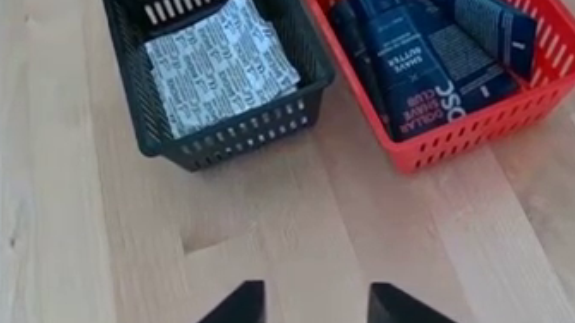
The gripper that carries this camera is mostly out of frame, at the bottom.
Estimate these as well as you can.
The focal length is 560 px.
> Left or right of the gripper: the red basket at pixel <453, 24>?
right
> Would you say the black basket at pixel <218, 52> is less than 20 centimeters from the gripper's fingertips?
no
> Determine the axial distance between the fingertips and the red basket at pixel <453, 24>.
253 millimeters
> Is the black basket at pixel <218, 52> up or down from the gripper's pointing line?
up
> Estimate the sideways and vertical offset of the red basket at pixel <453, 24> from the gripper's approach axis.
right by 98 millimeters, up by 45 millimeters
